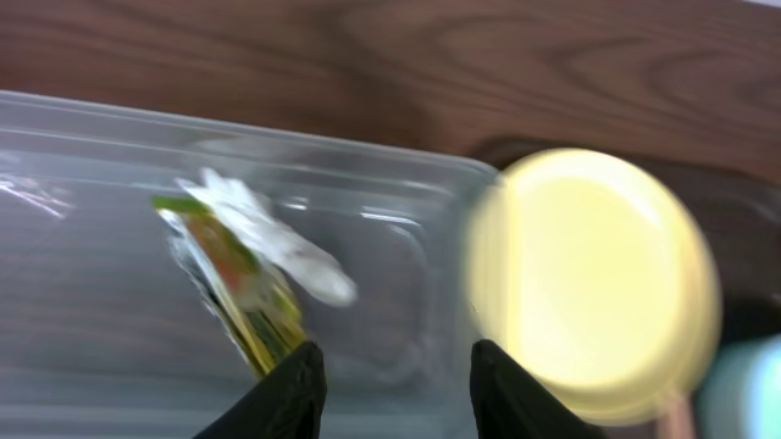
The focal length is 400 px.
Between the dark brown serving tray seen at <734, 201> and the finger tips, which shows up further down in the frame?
the finger tips
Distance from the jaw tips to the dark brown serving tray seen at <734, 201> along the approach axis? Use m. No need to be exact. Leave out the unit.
0.22
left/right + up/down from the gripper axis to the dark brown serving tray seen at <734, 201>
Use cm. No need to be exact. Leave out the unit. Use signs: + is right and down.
[+28, +5]
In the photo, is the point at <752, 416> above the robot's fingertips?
no
